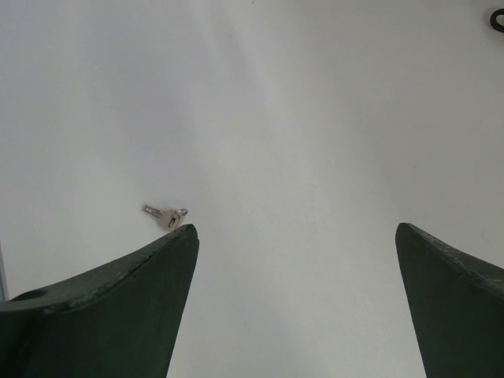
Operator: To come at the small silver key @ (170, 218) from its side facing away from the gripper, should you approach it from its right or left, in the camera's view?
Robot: left
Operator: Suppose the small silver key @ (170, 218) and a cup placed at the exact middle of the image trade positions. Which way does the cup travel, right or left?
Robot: left
